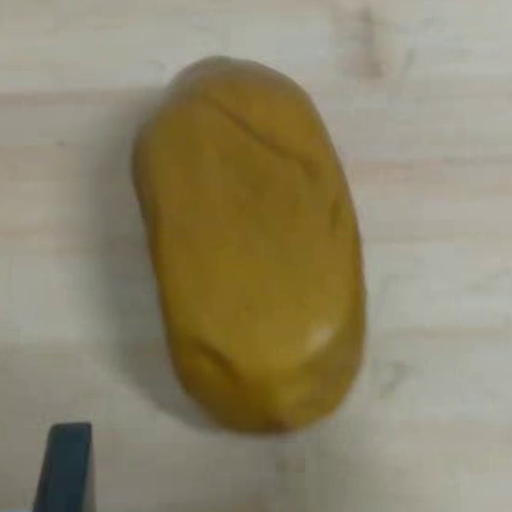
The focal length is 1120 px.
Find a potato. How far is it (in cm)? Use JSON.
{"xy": [250, 270], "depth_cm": 24.7}
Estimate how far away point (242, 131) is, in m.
0.26
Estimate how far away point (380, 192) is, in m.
0.31
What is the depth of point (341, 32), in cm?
32.3
